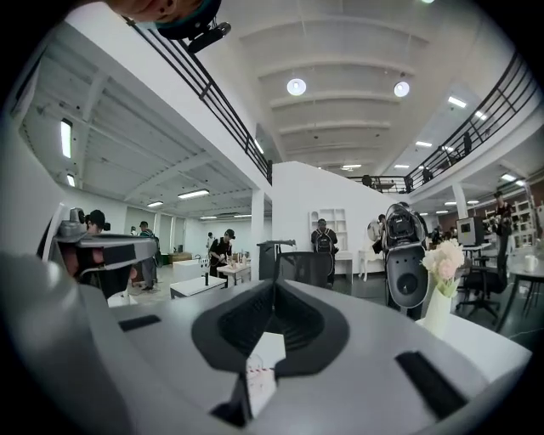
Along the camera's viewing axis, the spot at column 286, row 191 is four hundred twenty-two centimetres out.
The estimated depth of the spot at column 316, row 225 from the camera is three hundred sixty-two centimetres.
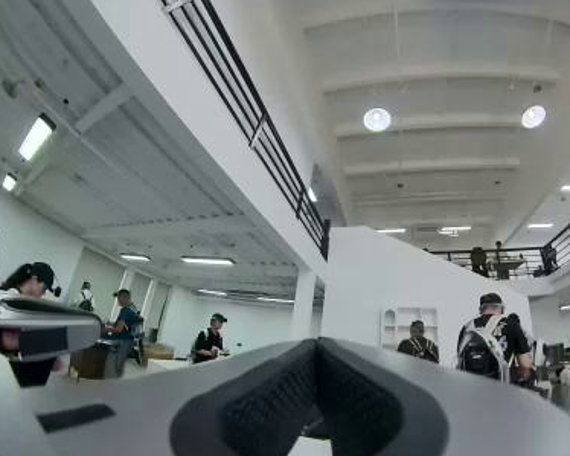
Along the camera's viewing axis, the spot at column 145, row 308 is seven hundred centimetres out.
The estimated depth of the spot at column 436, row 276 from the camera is three hundred ninety-four centimetres.
